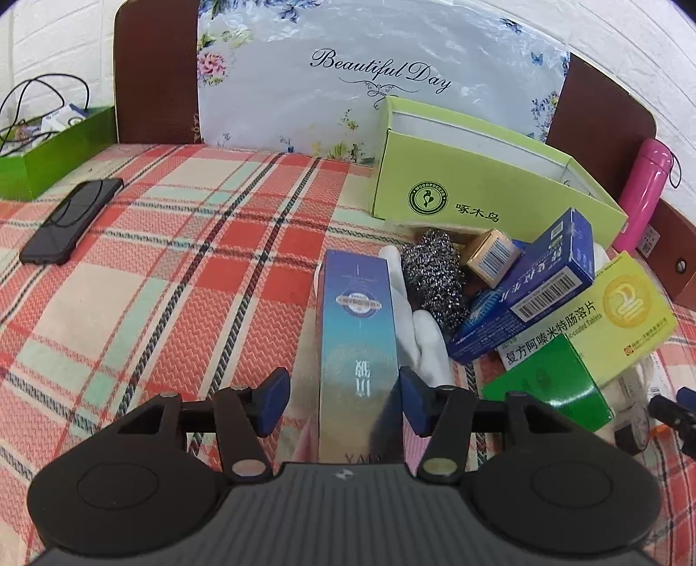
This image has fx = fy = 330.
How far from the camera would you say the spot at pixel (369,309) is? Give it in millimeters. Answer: Estimated at 156 millimeters.
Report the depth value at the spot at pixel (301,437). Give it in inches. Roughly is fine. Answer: Estimated at 6 inches.
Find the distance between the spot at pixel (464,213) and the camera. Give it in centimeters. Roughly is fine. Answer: Depth: 28 centimeters.
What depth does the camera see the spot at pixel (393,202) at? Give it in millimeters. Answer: It's 284 millimeters away.
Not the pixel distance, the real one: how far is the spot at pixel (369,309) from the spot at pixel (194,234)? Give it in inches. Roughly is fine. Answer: It's about 7 inches.
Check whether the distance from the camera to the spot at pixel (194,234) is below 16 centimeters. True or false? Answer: False
